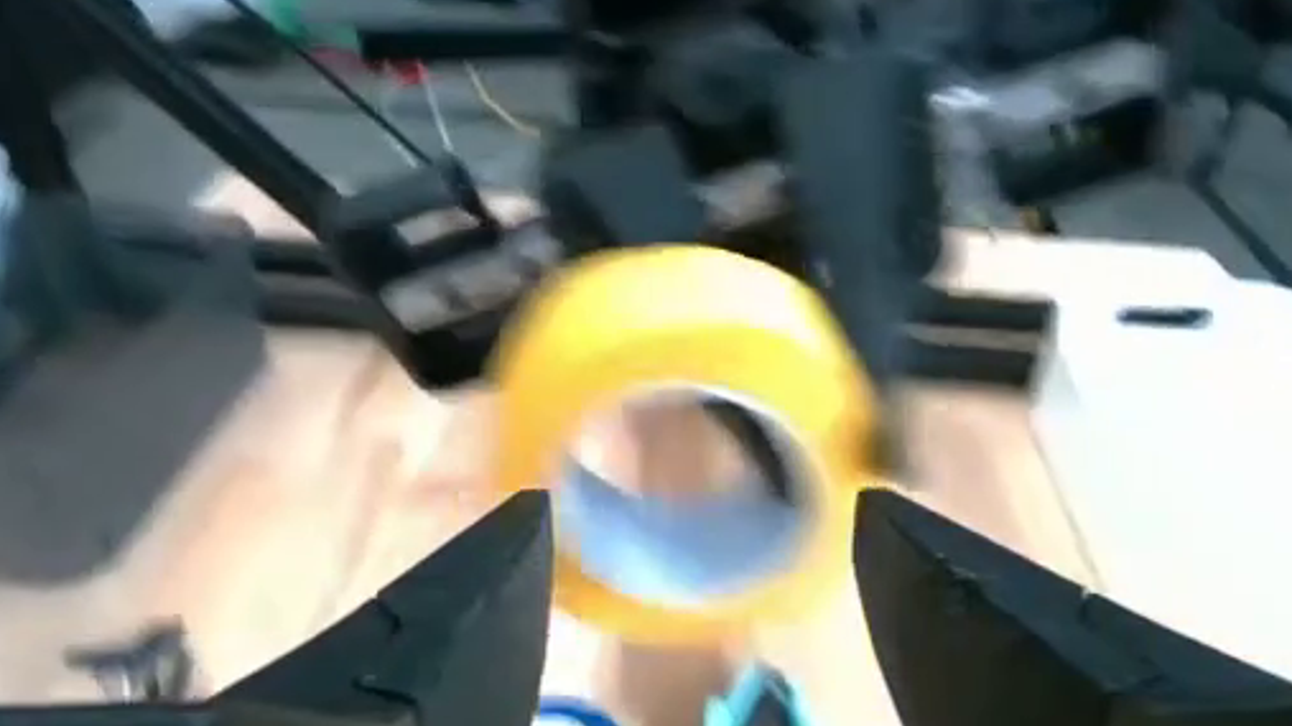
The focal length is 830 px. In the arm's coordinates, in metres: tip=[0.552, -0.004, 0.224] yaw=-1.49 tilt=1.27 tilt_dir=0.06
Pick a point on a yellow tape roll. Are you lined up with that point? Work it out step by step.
Yellow tape roll: at (686, 317)
Spot straight below the gripper: (700, 633)
Offset right in the image ≈ -0.005 m
Offset up in the image ≈ 0.018 m
Image right, in the arm's axes = (cos(yaw), sin(yaw)) = (cos(-1.49), sin(-1.49)) = (0.081, -0.997)
Image up, in the arm's axes = (-sin(yaw), cos(yaw)) = (0.997, 0.081)
Move = offset right · image right + offset up · image up = -0.005 · (0.081, -0.997) + 0.018 · (0.997, 0.081) = (0.018, 0.006) m
Goal = tip + move = (0.552, -0.004) + (0.018, 0.006) = (0.570, 0.002) m
Distance to move = √(0.018² + 0.006²) = 0.019 m
Lined up (within 0.02 m)? 0.019 < 0.02, so yes
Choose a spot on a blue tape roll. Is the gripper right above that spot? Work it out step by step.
Blue tape roll: at (561, 709)
Spot straight below the gripper: (700, 633)
Offset right in the image ≈ -0.030 m
Offset up in the image ≈ 0.088 m (measured in the arm's xy plane; from this camera angle, the point appears below the landing spot)
Image right, in the arm's axes = (cos(yaw), sin(yaw)) = (cos(-1.49), sin(-1.49)) = (0.081, -0.997)
Image up, in the arm's axes = (-sin(yaw), cos(yaw)) = (0.997, 0.081)
Move = offset right · image right + offset up · image up = -0.030 · (0.081, -0.997) + 0.088 · (0.997, 0.081) = (0.085, 0.037) m
Goal = tip + move = (0.552, -0.004) + (0.085, 0.037) = (0.637, 0.033) m
Distance to move = √(0.085² + 0.037²) = 0.093 m
Lined up (within 0.02 m)? 0.093 ≥ 0.02, so no
